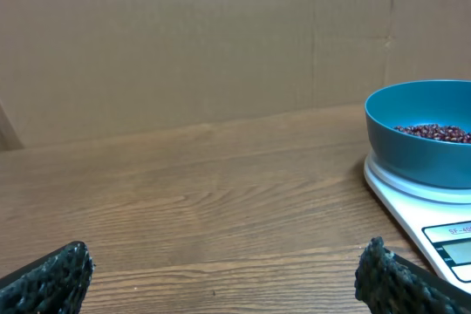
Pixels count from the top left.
(1) What's the remaining forward stroke to the bowl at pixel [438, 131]?
Solution: Around 0.244 m to go.
(2) Sideways distance, fingertips to the bowl?
Solution: Around 0.248 m to the right.
